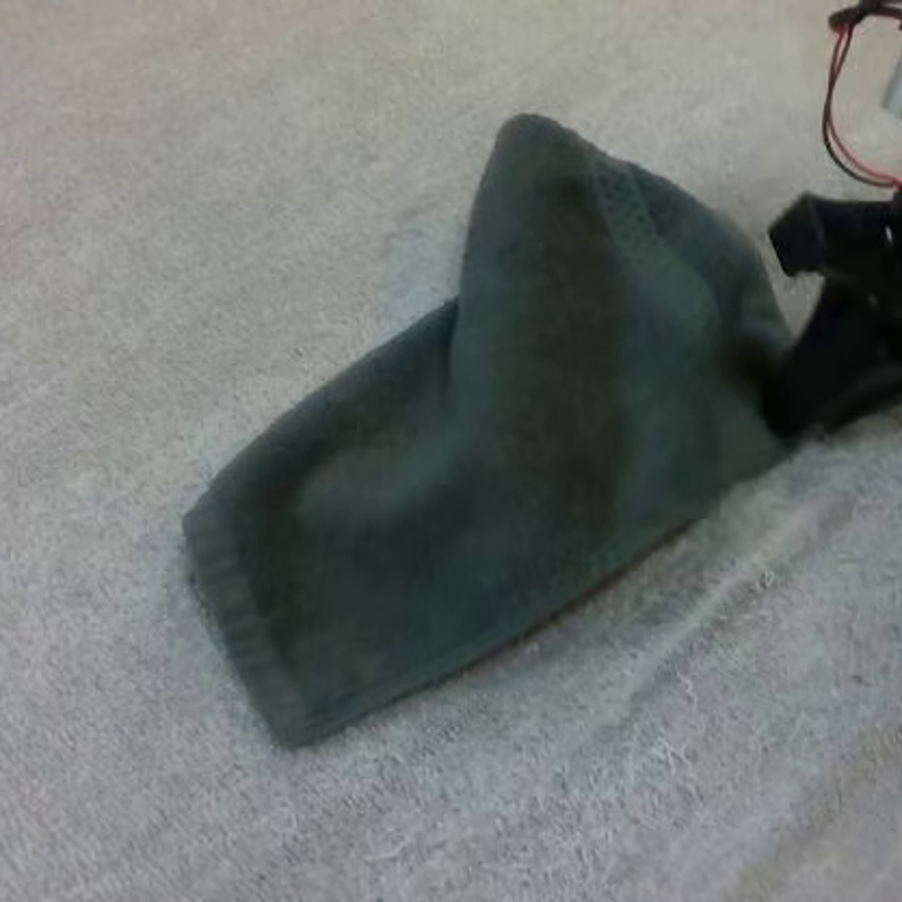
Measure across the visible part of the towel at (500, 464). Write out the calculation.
Actual span ≈ 24.2 cm
Endpoints: (277, 736), (708, 211)
Span in pixels = √((708 - 277)² + (736 - 211)²) = 679 px
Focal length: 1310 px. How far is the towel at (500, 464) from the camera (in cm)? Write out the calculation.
Depth = focal length × actual span / span in pixels = 1310 × 24.2 / 679 = 46.7 cm
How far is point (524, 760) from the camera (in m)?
0.434
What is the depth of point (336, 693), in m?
0.426
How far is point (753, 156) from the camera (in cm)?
56.2
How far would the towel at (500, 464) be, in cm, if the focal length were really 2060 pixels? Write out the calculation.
Depth = focal length × actual span / span in pixels = 2060 × 24.2 / 679 = 73.4 cm
